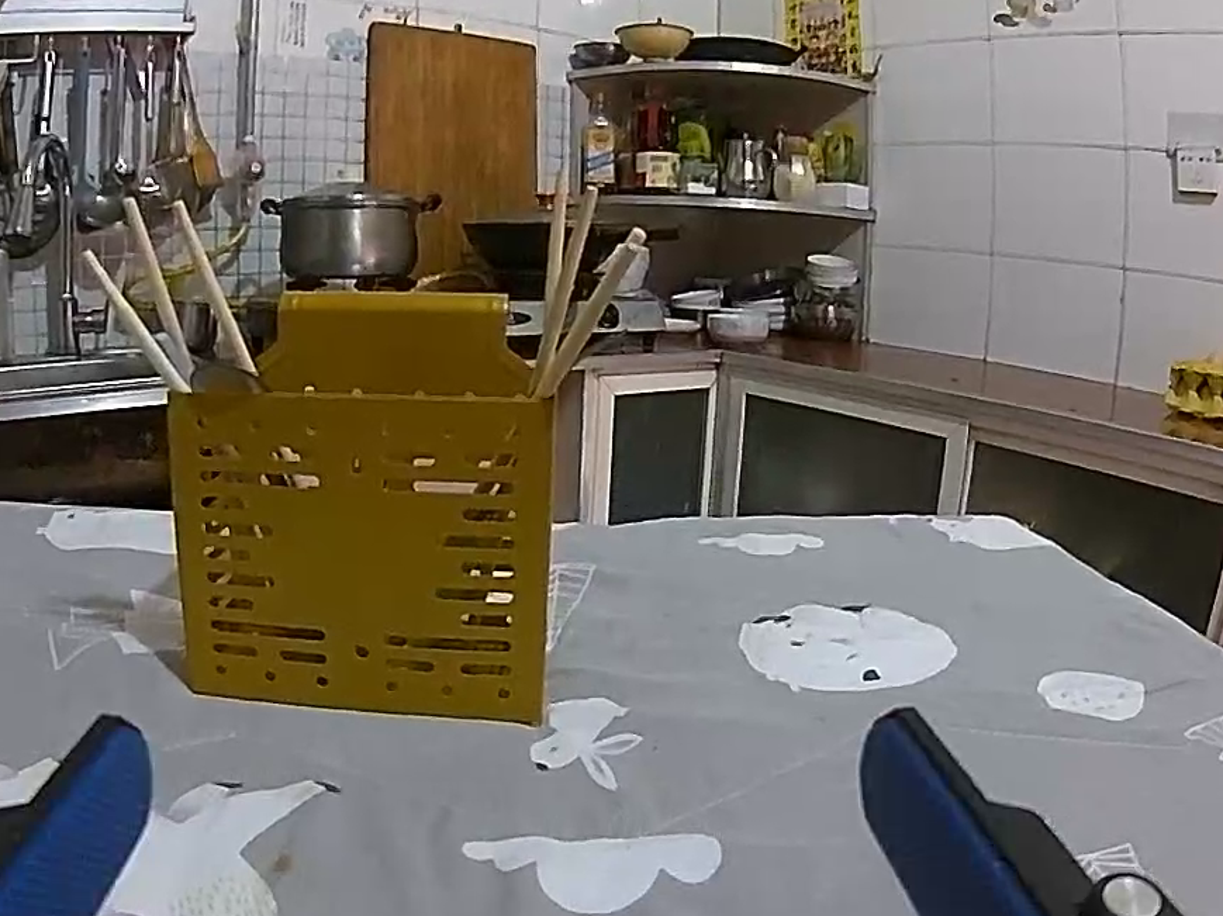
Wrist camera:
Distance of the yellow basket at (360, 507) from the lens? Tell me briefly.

It's 32.6cm away.

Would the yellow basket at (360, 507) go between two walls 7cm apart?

No.

